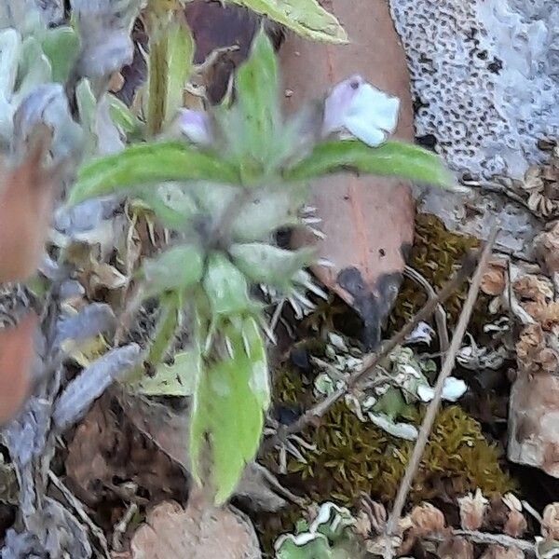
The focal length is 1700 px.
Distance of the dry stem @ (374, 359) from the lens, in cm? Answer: 17.8 centimeters
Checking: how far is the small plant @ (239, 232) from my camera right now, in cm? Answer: 14.4 centimeters
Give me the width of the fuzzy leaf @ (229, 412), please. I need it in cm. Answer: 0.6 centimeters
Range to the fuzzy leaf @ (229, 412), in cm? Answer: 14.8 centimeters
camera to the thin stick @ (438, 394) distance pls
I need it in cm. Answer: 17.1 centimeters
